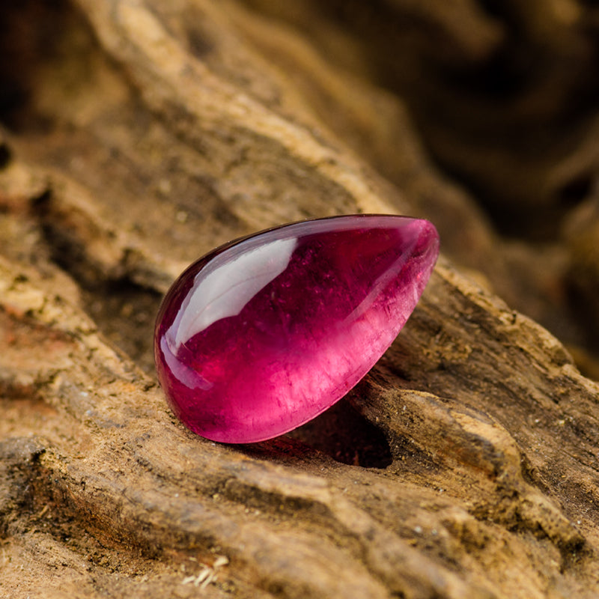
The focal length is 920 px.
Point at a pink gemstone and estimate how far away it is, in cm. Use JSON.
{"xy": [287, 320], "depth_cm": 4.3}
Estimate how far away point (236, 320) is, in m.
0.043
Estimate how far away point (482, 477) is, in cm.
4.2
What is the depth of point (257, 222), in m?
0.055
